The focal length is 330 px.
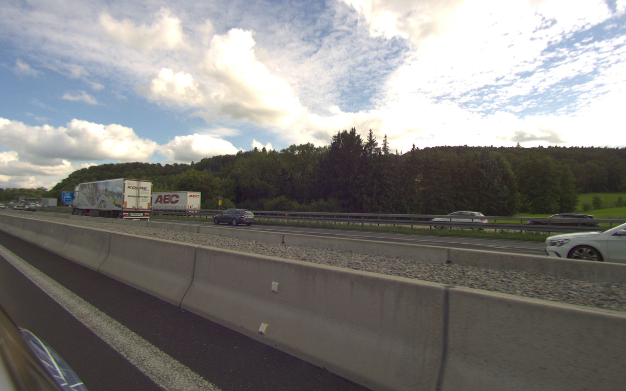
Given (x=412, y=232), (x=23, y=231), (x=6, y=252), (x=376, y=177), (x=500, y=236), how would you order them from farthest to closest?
(x=376, y=177)
(x=412, y=232)
(x=500, y=236)
(x=23, y=231)
(x=6, y=252)

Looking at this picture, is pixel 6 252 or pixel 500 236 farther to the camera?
pixel 500 236

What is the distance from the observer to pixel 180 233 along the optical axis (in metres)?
8.71

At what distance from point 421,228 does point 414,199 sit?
4674 cm

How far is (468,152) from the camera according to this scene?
76.1 metres

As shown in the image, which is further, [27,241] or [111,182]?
[111,182]

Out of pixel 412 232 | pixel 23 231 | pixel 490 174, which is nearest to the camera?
pixel 23 231

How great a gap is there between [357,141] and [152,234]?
6461cm

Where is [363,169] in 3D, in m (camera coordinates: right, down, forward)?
(11.62, -5.12, 68.30)

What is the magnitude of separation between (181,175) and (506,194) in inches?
2921

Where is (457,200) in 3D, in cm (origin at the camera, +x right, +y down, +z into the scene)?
(3367, 124, 7336)

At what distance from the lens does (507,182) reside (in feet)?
245

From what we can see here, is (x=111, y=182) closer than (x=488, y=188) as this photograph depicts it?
Yes

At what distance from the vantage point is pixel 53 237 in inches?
401

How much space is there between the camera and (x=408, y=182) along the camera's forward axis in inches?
2849

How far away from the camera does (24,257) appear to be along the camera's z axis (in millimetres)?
8866

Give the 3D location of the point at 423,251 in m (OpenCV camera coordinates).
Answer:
(4.19, 2.02, 11.83)

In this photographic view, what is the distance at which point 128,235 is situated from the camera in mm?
8491

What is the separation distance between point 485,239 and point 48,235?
20.5 metres

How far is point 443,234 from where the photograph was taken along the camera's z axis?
2091 centimetres

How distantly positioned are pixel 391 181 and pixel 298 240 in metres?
58.4

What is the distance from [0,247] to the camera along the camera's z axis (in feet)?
36.0

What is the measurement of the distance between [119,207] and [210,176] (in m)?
40.6
